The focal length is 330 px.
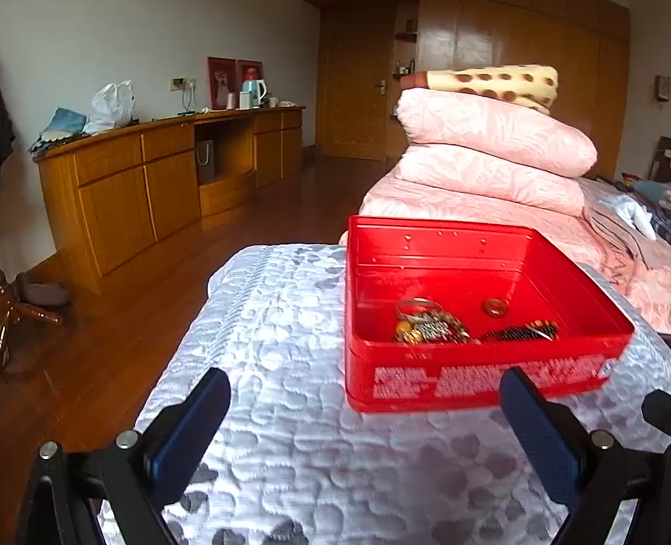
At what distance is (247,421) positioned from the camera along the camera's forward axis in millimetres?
213

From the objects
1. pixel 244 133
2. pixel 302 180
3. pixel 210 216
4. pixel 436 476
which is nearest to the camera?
pixel 436 476

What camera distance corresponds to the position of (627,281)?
25.73 inches

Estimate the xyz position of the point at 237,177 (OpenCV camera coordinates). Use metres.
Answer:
(-0.644, -0.617, 2.013)

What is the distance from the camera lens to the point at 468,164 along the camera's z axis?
0.908 meters

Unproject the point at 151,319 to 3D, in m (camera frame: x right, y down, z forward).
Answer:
(-0.720, 0.177, 1.130)

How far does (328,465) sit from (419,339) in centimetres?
14.5

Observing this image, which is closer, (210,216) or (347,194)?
(210,216)

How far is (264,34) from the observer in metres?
2.515

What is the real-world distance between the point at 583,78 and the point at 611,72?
0.388 metres

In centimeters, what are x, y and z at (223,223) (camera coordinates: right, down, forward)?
(-70.4, -30.9, 196.4)

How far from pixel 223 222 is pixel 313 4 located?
124.73 inches

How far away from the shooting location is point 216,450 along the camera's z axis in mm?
189

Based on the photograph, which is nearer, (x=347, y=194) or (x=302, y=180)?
(x=347, y=194)

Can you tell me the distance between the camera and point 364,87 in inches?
139.56

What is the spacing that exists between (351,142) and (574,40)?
298.7 cm

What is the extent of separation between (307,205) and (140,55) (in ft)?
5.265

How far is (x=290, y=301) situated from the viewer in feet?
1.146

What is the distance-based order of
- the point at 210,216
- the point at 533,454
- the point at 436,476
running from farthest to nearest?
the point at 210,216 > the point at 436,476 > the point at 533,454

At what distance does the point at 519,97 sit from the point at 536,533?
1104 mm

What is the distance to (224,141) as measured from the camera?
2.156m

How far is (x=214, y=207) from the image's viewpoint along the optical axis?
1.878 metres

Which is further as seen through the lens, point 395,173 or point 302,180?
point 302,180
